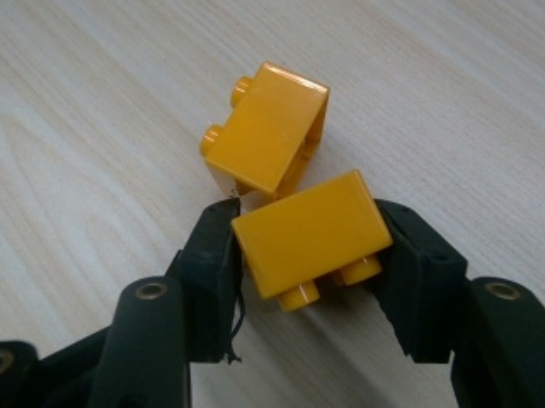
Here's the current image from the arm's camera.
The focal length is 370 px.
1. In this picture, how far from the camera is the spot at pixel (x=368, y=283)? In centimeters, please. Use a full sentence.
From the viewpoint of this photo, the spot at pixel (x=368, y=283) is 11.1 cm away.
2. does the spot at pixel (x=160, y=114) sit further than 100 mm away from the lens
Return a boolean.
true
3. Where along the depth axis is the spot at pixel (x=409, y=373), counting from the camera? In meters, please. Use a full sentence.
The spot at pixel (x=409, y=373) sits 0.104 m from the camera.
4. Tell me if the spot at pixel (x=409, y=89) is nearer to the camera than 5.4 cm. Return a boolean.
false
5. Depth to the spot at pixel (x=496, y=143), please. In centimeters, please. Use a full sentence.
From the lens, the spot at pixel (x=496, y=143) is about 12.0 cm away.
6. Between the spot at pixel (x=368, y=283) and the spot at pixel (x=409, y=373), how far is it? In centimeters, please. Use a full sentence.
distance from the spot at pixel (x=409, y=373) to the spot at pixel (x=368, y=283) is roughly 2.7 cm
